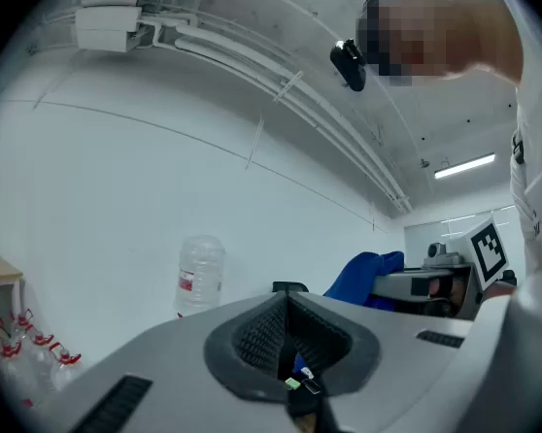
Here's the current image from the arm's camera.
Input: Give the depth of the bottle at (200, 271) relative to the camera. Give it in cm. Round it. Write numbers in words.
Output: sixty-seven centimetres
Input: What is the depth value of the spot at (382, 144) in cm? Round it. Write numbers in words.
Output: one hundred eighty-eight centimetres
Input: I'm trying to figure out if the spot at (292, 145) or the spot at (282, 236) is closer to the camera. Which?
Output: the spot at (282, 236)
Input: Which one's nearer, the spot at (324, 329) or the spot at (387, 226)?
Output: the spot at (324, 329)
